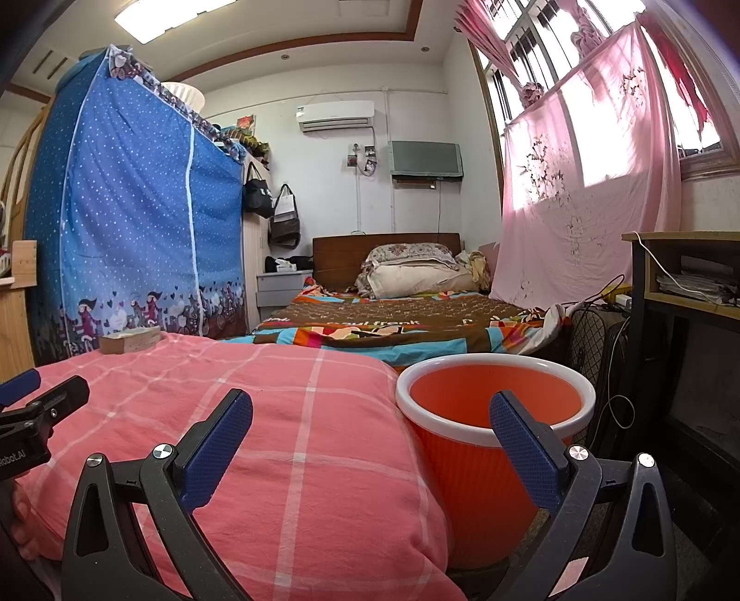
How far away does the pink curtain at (578,194) sit from the point where this was shot?
A) 0.97 meters
B) 1.97 meters
A)
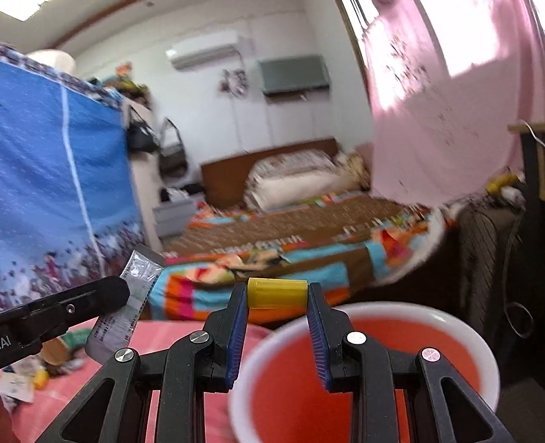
How far away does the yellow cap at (276,293) sit from the point where this was shot?
A) 0.17 meters
B) 0.11 meters
B)
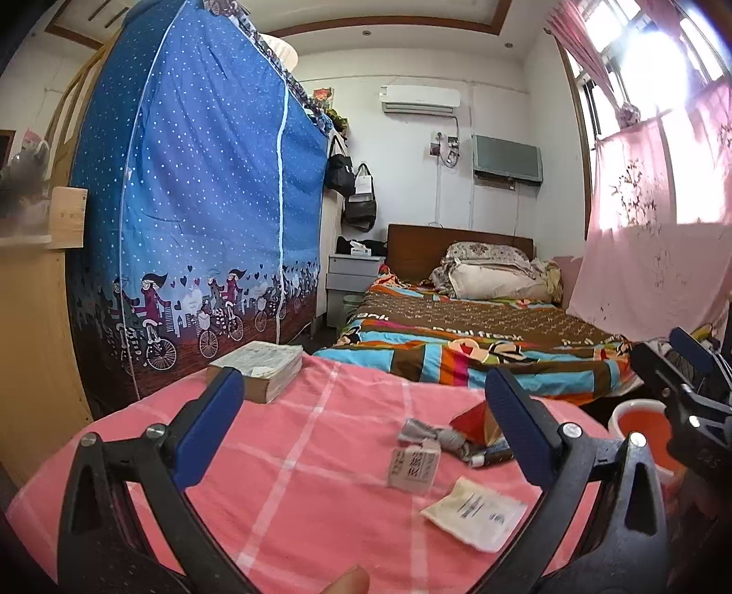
How far away does the pink checked cloth at (284,456) sit from the point where this was shot?
A) 0.21 meters
B) 0.87 meters
C) 0.42 meters
A)
